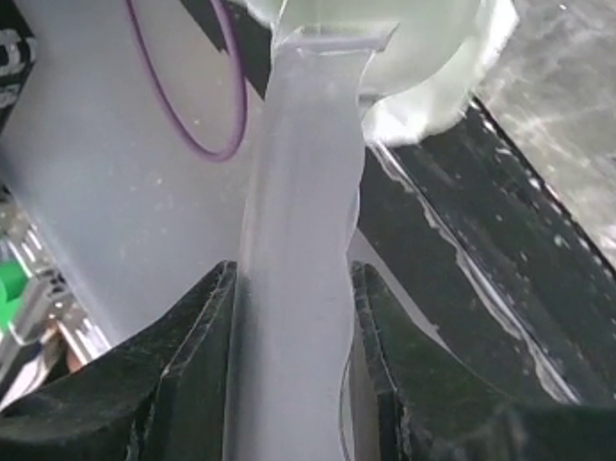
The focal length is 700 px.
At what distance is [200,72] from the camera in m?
0.49

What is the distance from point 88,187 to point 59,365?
0.984 ft

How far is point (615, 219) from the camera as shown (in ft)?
1.10

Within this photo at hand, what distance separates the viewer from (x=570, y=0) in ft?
1.03

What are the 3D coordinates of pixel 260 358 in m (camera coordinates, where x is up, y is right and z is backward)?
(-0.023, -0.009, -0.130)

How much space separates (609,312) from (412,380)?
305 millimetres

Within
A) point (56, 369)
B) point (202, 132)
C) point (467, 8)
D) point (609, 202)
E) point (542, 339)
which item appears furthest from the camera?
point (56, 369)

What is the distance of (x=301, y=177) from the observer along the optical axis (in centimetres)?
14.4

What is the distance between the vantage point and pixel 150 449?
0.228 ft

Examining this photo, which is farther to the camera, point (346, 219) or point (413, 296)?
point (413, 296)

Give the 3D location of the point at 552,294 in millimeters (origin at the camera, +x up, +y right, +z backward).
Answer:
(-34, 130, -372)

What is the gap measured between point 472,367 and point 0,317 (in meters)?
0.66

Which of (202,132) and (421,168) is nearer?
(421,168)

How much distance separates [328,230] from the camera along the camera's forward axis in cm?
14.1

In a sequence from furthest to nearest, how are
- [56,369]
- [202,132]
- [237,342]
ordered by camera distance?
[56,369]
[202,132]
[237,342]

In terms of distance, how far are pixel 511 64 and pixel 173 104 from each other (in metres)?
0.27

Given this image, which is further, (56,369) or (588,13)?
(56,369)

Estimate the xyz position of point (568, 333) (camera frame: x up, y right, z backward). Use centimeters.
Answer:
(-5.5, 13.9, -37.4)

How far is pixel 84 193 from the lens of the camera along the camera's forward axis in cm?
65.5

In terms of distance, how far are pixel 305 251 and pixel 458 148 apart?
0.846 feet

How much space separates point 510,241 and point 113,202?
0.38 meters

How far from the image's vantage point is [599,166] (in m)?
0.33

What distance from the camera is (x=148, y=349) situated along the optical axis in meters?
0.10
